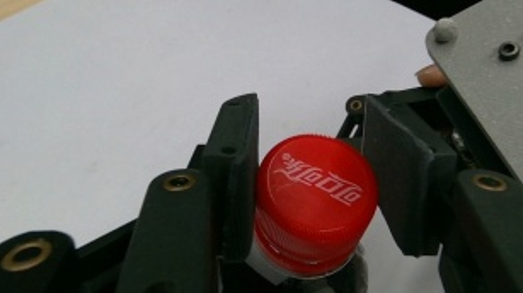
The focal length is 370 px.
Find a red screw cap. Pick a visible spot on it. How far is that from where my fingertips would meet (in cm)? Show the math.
Where the fingertips would meet: pixel (317, 147), depth ≈ 11.4 cm
Red screw cap: pixel (316, 203), depth ≈ 9.9 cm
Ahead = object depth − fingertip depth = 9.9 − 11.4 = -1.5 cm
Right of the fingertips ≈ -0.2 cm
Down from the fingertips ≈ 1.4 cm
Total distance = √(ahead² + right² + down²) = √((-1.5)² + (-0.2)² + 1.4²) = 2.1 cm
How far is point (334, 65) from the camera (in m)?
0.393
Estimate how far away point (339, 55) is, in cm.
40.3
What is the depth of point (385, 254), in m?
0.286
